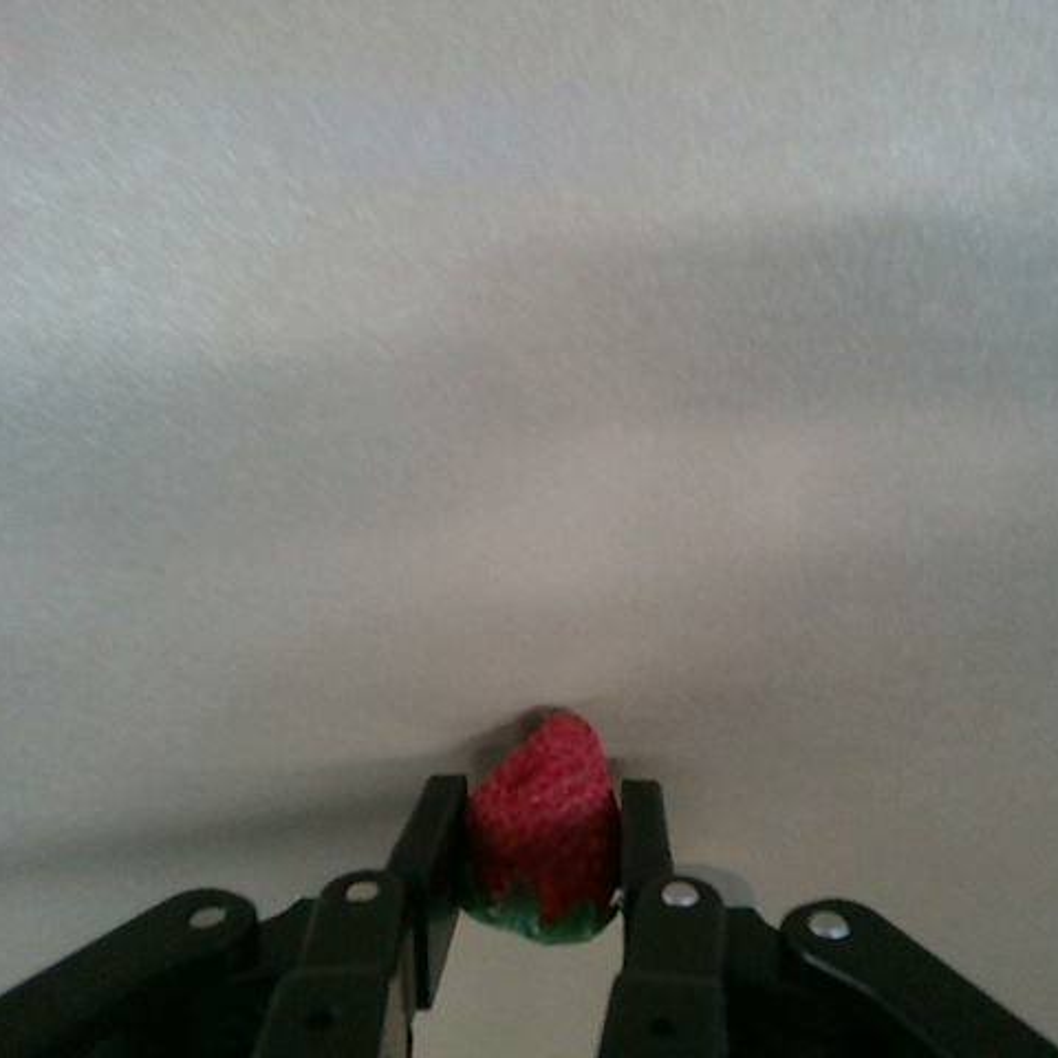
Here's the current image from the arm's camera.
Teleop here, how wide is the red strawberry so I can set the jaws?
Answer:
Roughly 2.6 cm.
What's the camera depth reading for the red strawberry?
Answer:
Roughly 14.2 cm.
